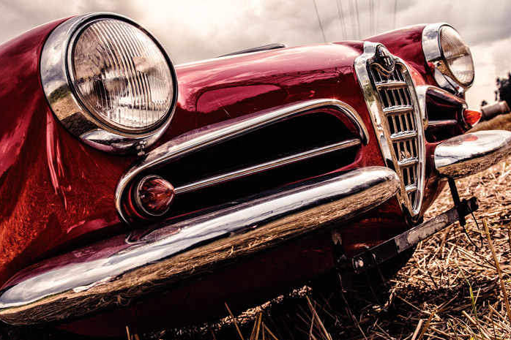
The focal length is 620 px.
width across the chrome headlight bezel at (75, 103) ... 20.2 cm
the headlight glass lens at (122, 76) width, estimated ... 17.1 cm
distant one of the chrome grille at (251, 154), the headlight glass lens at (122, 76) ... the chrome grille
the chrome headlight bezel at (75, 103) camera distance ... 82.4 cm
